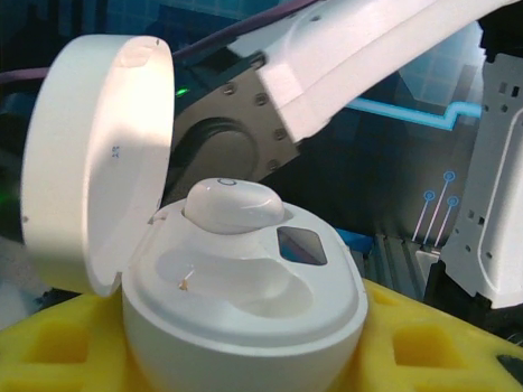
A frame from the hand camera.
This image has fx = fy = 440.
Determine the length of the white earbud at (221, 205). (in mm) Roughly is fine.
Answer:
20 mm
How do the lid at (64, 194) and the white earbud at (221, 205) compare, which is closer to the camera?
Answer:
the lid
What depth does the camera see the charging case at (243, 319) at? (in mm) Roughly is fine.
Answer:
57 mm
